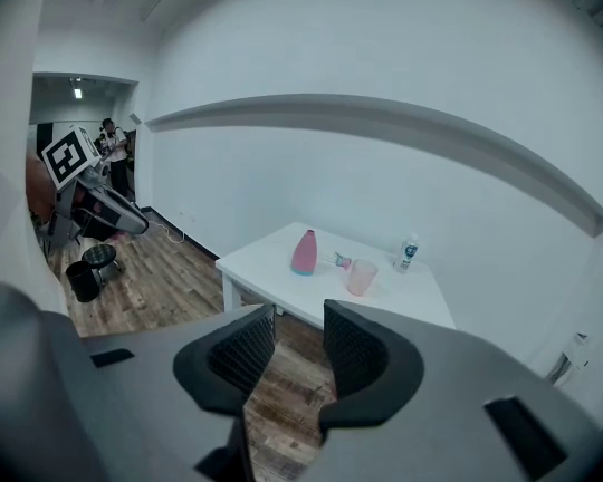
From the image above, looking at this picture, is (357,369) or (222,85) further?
(222,85)

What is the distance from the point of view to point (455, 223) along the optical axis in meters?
0.70

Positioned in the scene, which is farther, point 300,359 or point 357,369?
point 300,359

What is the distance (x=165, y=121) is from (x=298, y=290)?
2.75m

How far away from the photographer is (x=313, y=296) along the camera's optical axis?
492 mm

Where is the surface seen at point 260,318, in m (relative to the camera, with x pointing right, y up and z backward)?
(-0.026, -0.050, -0.104)

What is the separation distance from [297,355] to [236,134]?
1668 millimetres

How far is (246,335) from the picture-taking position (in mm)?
85

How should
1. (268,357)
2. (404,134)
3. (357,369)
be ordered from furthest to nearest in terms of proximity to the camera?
1. (404,134)
2. (268,357)
3. (357,369)

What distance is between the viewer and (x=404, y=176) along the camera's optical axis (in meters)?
0.74

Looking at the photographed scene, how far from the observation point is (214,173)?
135.1 centimetres

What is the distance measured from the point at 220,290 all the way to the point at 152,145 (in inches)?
102.37

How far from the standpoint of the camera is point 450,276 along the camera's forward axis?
775 mm

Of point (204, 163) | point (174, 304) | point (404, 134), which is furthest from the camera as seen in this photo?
point (204, 163)

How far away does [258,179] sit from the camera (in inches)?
45.36

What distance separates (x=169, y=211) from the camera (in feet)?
6.61

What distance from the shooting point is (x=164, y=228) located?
204.6 cm

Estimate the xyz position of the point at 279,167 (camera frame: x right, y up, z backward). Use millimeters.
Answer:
(-145, 481, -1047)

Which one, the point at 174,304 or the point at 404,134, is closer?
the point at 404,134

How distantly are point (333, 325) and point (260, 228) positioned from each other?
4.039 ft

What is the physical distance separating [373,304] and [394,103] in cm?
82.8

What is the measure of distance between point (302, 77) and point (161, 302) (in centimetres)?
180.5

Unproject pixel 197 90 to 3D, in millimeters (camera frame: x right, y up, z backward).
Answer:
(-924, 1284, -996)
